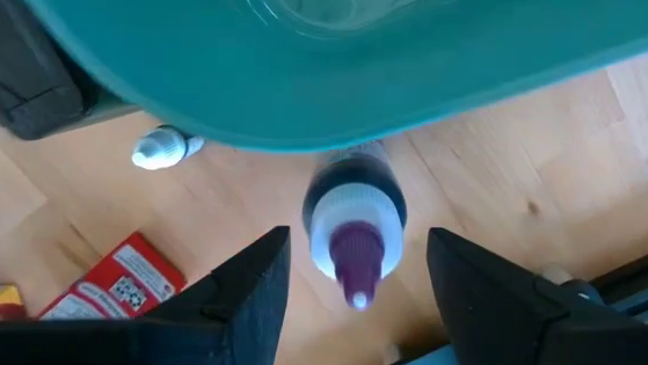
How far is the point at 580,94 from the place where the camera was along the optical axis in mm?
177

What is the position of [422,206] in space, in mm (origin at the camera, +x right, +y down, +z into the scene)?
(52, 13, 199)

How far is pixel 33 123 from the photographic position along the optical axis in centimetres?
11.3

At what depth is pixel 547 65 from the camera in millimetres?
68

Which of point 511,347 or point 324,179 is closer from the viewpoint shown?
point 511,347

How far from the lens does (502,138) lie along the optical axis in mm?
186

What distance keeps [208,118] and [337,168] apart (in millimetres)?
57

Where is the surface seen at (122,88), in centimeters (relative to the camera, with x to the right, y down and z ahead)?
(-3.7, -1.8, 7.0)

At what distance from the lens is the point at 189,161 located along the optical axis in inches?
7.84

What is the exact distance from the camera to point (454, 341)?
0.089m

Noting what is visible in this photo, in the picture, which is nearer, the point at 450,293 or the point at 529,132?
the point at 450,293

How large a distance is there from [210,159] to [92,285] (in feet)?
0.259

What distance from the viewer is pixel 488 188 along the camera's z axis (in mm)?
194

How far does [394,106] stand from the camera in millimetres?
75

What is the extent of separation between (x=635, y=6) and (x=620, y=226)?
0.158 meters

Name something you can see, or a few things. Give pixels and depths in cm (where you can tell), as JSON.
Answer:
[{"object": "teal basket", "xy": [341, 78]}, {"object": "red box", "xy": [115, 280], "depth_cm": 17.8}, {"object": "small bottle", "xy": [354, 231], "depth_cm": 9.7}, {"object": "smaller white-capped bottle", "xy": [166, 147], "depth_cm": 16.3}]

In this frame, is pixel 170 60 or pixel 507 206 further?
pixel 507 206
